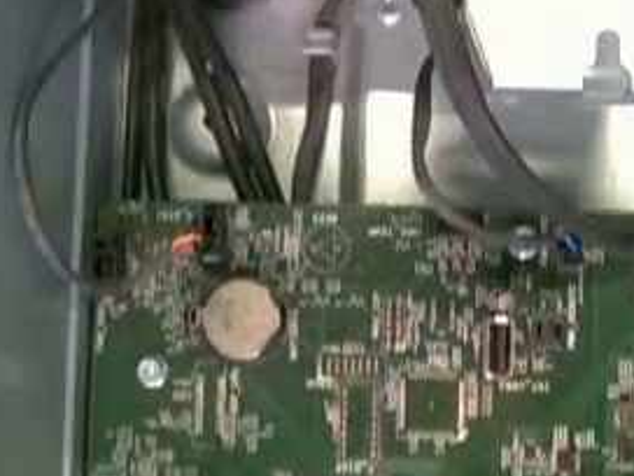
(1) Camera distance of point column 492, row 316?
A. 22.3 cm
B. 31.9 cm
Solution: A
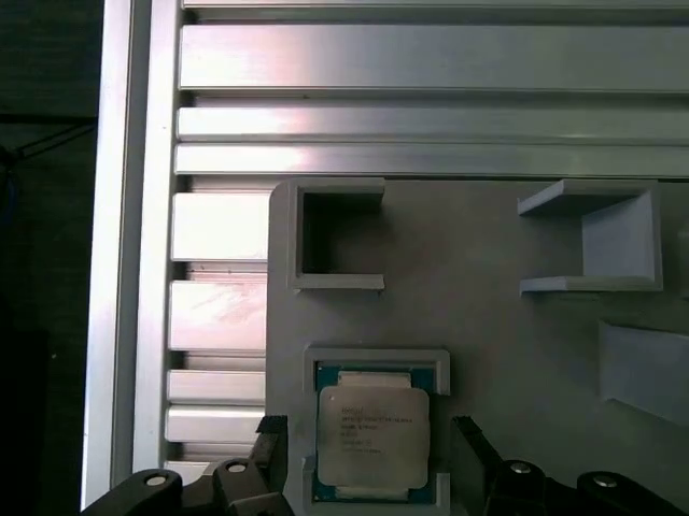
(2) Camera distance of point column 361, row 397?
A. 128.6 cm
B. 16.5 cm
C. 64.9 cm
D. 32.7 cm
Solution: B
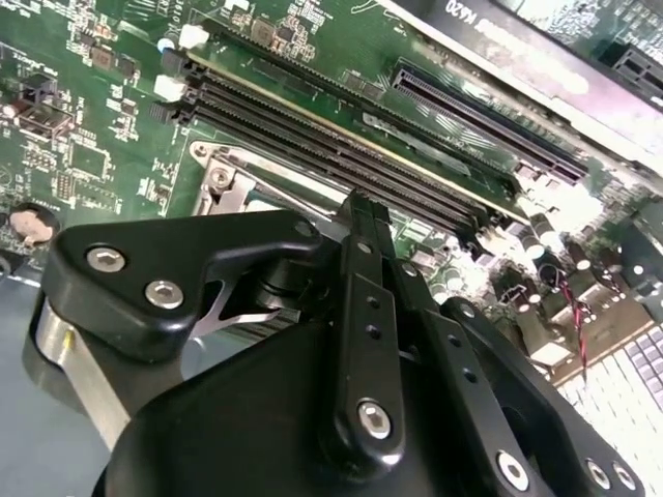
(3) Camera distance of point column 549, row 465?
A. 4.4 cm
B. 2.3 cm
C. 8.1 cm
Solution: C
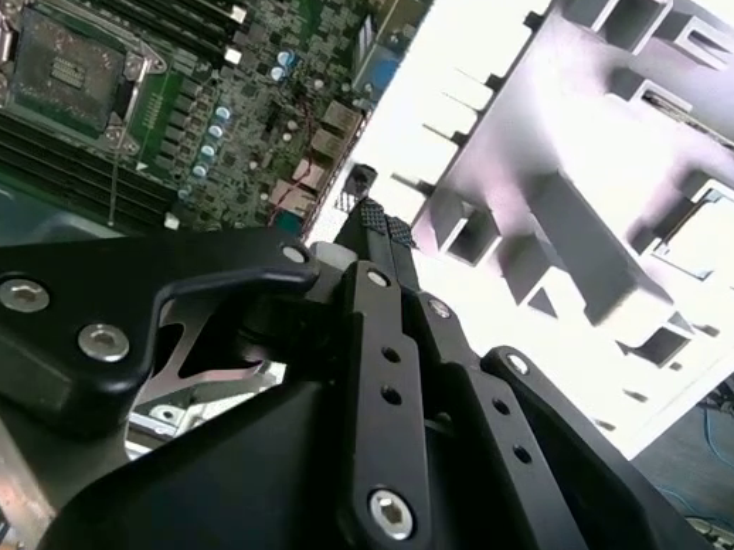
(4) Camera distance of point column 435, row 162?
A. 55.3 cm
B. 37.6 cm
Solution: B
